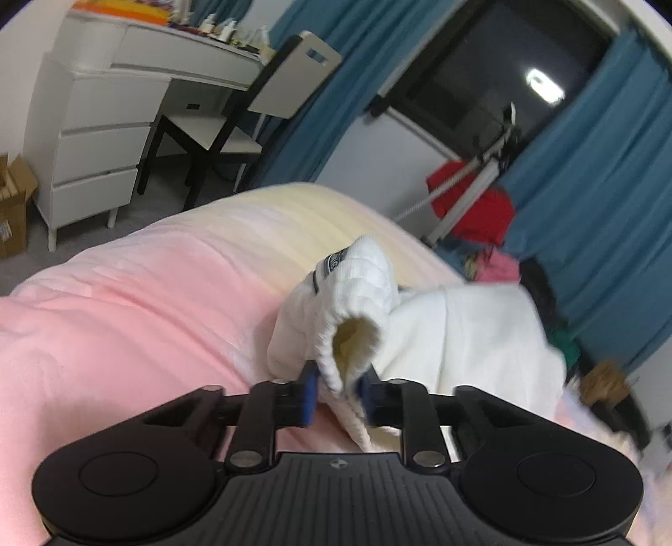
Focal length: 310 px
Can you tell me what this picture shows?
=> It shows a bedroom seen from a gripper's camera, with a white garment lying on pastel bedding, a white desk and chair behind it, and blue curtains around a dark window.
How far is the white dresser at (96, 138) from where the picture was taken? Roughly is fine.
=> 68 cm
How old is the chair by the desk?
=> The photo can't tell me how old the chair is.
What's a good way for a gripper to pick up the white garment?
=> Pinch a thick fold of the fabric gently and lift slowly so it doesn't snag or pull the bedding along.
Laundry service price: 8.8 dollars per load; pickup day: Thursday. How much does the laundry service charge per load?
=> The laundry service charges 8.8 dollars per load.
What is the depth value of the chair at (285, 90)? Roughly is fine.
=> 100 cm
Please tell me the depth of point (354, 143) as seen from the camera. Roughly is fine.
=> 164 cm
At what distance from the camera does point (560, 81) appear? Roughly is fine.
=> 112 cm
